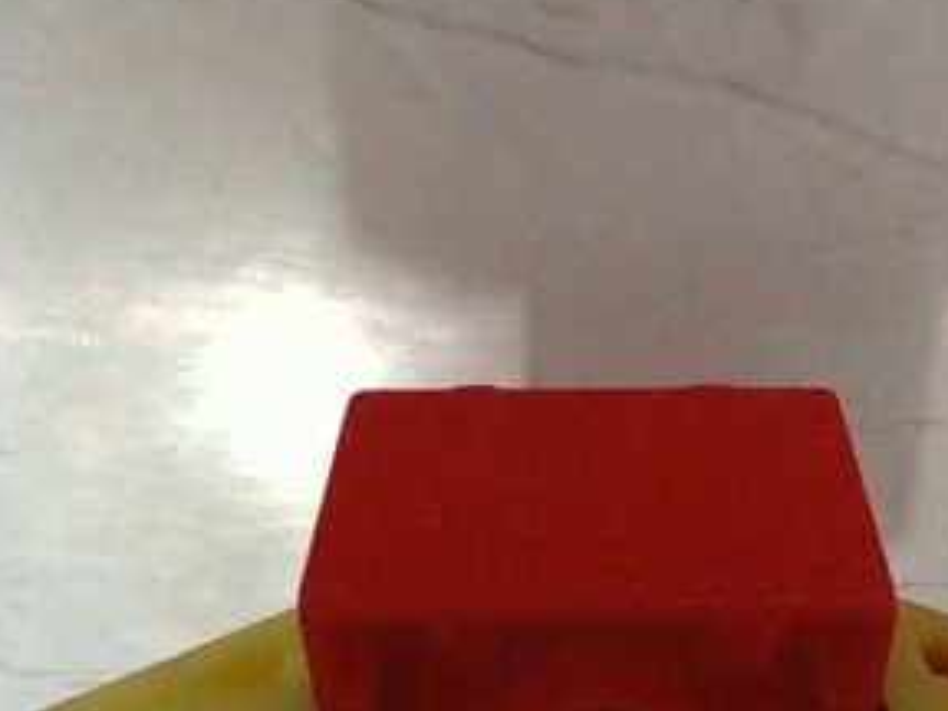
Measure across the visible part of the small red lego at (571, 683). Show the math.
Real span ≈ 3.1 cm
Endpoints: (314, 683), (883, 683)
Apparent span = 883 − 314 = 569 px
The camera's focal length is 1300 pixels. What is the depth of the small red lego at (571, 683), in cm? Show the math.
Distance from the camera = focal length × real span ÷ apparent span = 1300 × 3.1 ÷ 569 = 7.1 cm
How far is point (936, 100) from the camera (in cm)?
10.8
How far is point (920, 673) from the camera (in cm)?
7.7
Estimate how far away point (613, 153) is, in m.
0.110
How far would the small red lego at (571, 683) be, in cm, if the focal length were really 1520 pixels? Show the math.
Distance from the camera = focal length × real span ÷ apparent span = 1520 × 3.1 ÷ 569 = 8.3 cm
